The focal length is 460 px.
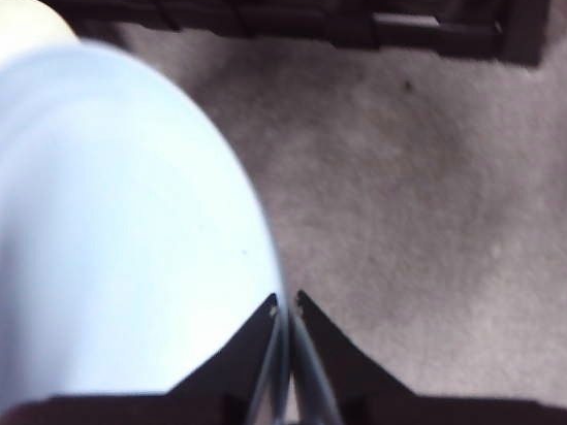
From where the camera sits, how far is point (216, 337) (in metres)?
0.151

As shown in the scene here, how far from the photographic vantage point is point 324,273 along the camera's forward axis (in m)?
0.245

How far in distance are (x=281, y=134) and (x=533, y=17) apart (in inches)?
5.28

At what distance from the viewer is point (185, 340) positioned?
156 mm

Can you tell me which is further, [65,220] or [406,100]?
[406,100]

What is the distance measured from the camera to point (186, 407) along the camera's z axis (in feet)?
0.185

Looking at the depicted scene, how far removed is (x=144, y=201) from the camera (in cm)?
16.7

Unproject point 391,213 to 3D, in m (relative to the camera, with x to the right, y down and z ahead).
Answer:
(0.054, 0.000, 0.230)

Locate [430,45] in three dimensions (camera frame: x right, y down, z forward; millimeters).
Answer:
(67, -76, 213)

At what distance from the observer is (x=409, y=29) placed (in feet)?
0.682

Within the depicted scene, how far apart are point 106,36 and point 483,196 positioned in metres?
0.259

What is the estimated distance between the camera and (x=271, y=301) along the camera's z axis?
0.121 meters

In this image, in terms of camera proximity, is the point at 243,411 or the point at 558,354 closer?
the point at 243,411

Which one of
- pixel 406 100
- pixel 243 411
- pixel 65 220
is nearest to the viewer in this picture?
pixel 243 411

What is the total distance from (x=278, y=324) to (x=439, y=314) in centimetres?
13.4

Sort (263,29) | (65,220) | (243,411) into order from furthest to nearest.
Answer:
(263,29) → (65,220) → (243,411)

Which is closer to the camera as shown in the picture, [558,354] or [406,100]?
[558,354]

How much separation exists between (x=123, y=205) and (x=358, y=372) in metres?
0.115

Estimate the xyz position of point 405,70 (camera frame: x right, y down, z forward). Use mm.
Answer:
(60, -70, 229)

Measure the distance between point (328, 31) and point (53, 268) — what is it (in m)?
0.164

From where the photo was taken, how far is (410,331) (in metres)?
0.225

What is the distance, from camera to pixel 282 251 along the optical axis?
25.6 centimetres

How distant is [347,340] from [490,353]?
0.139m
